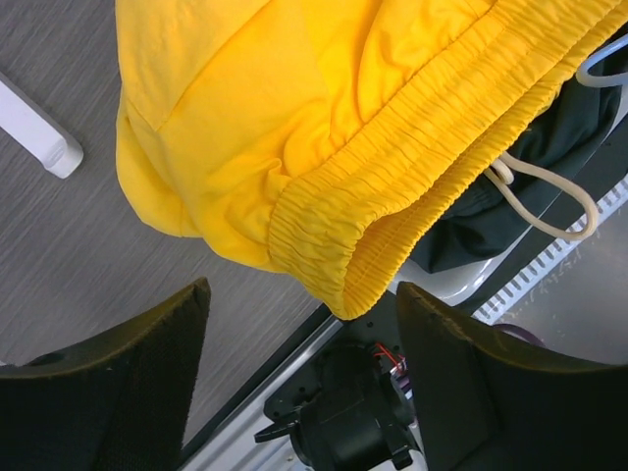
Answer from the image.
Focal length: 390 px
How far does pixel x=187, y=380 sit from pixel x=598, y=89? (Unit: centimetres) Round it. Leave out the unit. 29
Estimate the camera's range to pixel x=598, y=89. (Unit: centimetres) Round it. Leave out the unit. 25
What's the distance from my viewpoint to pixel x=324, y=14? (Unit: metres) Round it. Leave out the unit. 0.17
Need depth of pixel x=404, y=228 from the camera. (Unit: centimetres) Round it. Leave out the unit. 18
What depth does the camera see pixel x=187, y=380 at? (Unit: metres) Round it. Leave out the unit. 0.12
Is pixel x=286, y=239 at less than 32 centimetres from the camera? yes
